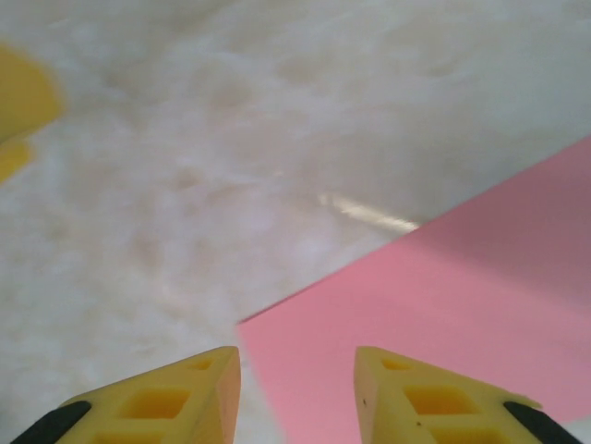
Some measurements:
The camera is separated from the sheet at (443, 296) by 16.1 centimeters.
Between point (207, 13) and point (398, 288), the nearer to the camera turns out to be point (398, 288).
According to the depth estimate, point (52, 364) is 25.3 centimeters from the camera.
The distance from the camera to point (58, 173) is 25.0 centimeters.
